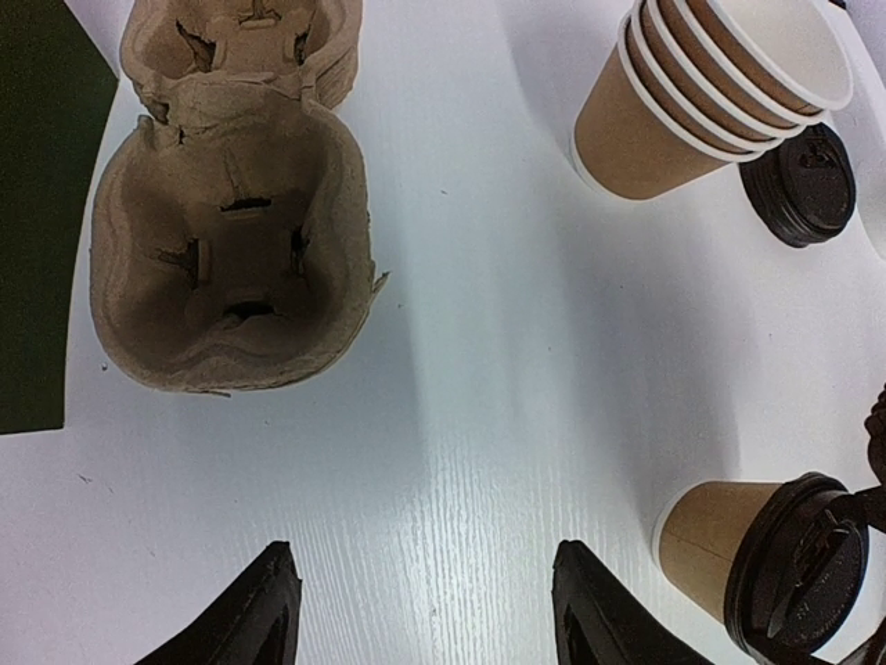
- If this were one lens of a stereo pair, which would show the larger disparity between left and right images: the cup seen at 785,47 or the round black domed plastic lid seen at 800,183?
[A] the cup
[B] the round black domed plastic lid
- A
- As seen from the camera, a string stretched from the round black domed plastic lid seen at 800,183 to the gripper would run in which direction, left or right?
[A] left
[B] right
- A
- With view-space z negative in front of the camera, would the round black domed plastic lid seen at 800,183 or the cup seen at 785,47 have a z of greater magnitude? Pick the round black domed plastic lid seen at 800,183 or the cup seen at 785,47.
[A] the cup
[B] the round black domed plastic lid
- B
